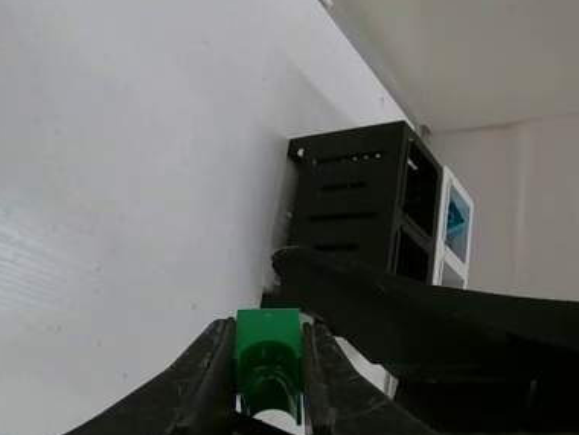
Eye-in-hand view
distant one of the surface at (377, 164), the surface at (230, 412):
the surface at (377, 164)
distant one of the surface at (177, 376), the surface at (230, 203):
the surface at (230, 203)
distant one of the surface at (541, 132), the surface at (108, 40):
the surface at (541, 132)
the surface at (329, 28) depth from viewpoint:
28.7 inches
